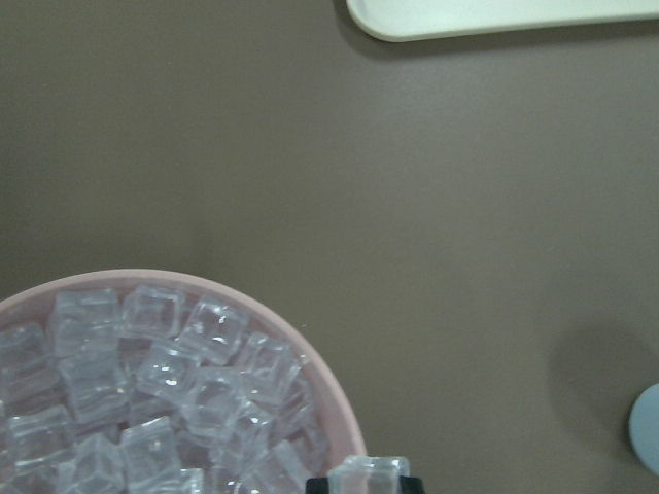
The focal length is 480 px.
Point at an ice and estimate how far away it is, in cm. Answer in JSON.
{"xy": [213, 323], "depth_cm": 22.3}
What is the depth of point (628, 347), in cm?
30.8
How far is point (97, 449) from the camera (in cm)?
21.5
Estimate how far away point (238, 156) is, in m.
0.310
